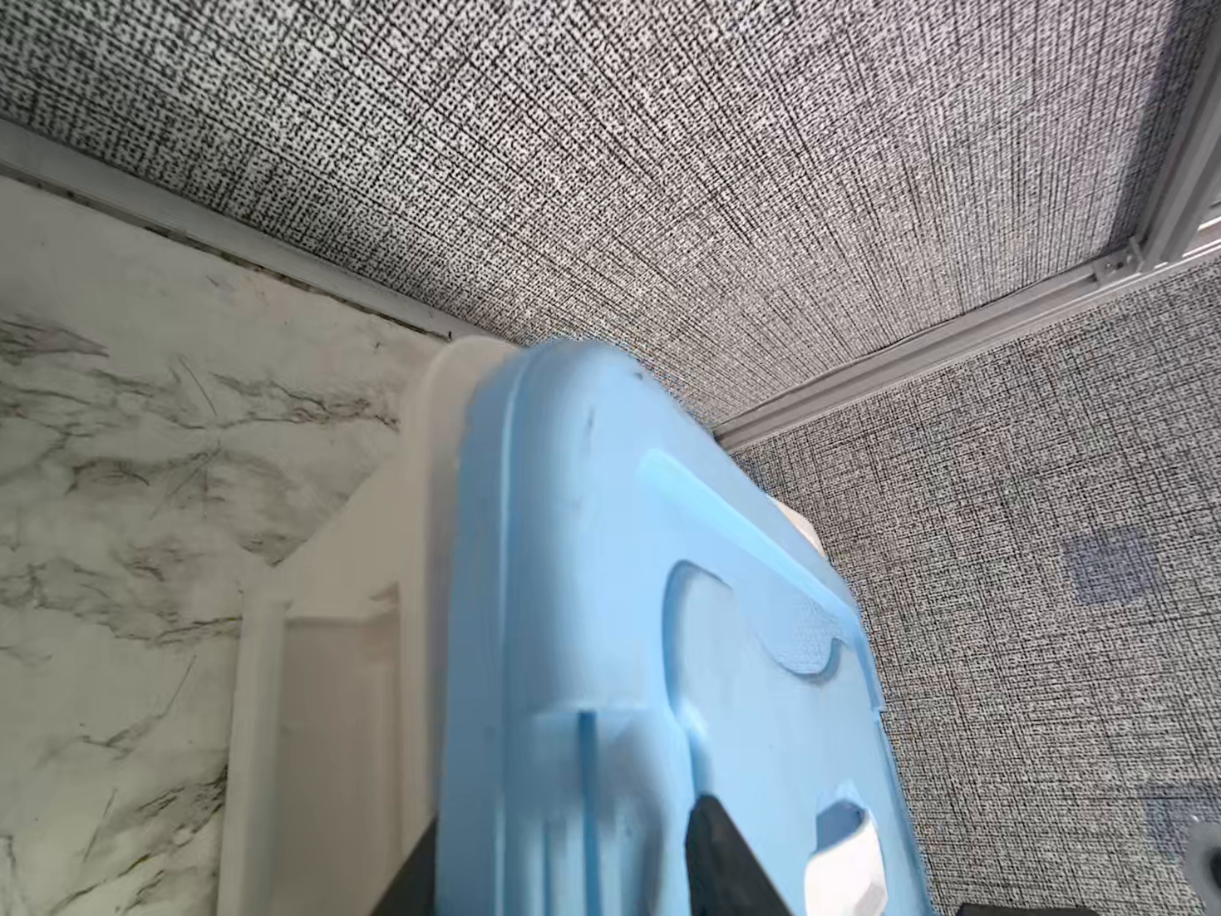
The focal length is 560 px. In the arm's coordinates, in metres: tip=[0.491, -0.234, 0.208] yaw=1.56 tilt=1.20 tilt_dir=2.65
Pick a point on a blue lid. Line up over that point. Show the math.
Blue lid: pixel (662, 667)
Spot straight below the gripper: (573, 834)
Gap right in the picture ≈ 0.018 m
Gap up in the picture ≈ 0.029 m
Picture right, in the arm's axes = (cos(yaw), sin(yaw)) = (cos(1.56), sin(1.56)) = (0.011, 1.000)
Picture up, in the arm's axes = (-sin(yaw), cos(yaw)) = (-1.000, 0.011)
Move = gap right * picture right + gap up * picture up = 0.018 * (0.011, 1.000) + 0.029 * (-1.000, 0.011) = (-0.029, 0.018) m
Target = tip + move = (0.491, -0.234) + (-0.029, 0.018) = (0.462, -0.216) m
Distance to move = sqrt((-0.029)^2 + 0.018^2) = 0.034 m
Already lined up (within 0.02 m)? 0.034 >= 0.02, so no
